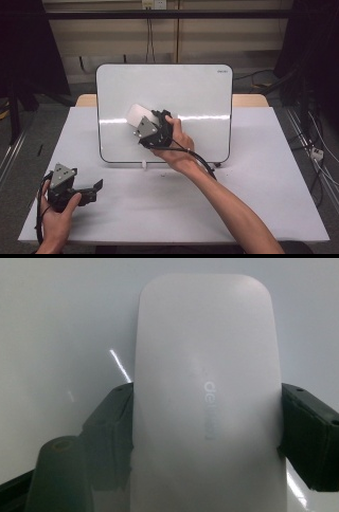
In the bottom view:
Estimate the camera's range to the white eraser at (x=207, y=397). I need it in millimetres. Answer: 88 millimetres
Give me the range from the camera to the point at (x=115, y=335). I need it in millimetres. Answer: 134 millimetres
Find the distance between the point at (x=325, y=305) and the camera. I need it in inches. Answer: 5.3 inches
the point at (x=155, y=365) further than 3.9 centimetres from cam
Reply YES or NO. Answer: YES
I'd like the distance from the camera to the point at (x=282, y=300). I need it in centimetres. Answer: 13.5 centimetres
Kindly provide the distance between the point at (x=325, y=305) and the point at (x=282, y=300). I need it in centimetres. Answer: 2.7 centimetres
